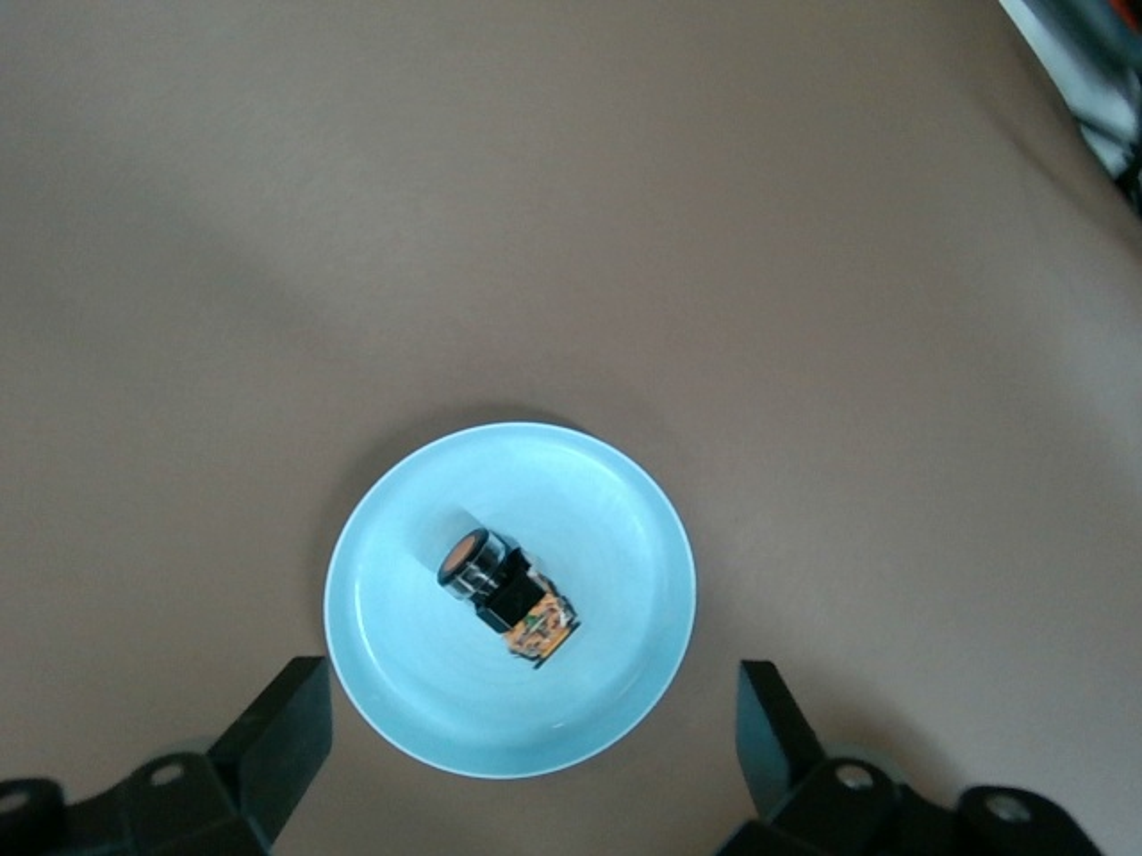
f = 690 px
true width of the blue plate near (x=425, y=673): 19 centimetres
